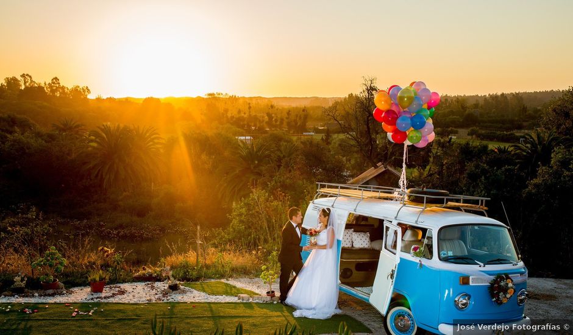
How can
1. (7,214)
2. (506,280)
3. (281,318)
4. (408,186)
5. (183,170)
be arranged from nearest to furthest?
(506,280) → (281,318) → (408,186) → (7,214) → (183,170)

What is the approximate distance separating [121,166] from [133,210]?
4.40 metres

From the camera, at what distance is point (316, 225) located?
11.6 metres

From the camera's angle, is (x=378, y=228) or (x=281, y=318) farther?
(x=378, y=228)

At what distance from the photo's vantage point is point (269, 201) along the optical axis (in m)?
23.6

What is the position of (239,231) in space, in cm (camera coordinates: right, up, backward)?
(-227, -313, -2356)

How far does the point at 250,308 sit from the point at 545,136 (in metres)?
23.7

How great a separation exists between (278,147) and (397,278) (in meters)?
33.8

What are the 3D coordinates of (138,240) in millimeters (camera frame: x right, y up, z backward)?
(-10443, -5189, -34250)

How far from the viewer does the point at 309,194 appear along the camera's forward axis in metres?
25.4

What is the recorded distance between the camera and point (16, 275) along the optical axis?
11.9 m

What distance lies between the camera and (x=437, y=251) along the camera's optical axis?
792 centimetres

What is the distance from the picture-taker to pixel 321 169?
37000 millimetres

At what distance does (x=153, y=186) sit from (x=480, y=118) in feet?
156

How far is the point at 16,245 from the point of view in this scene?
57.3ft

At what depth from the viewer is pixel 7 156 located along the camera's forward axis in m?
46.5

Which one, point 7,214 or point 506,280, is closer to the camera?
point 506,280

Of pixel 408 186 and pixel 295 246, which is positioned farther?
pixel 408 186

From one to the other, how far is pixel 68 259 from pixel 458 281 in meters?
12.4

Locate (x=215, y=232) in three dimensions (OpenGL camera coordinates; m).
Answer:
(-3.95, -3.65, -26.98)

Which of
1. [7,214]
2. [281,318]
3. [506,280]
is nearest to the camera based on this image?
[506,280]

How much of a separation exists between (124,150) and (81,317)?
3777 centimetres

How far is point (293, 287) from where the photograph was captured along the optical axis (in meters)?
10.5
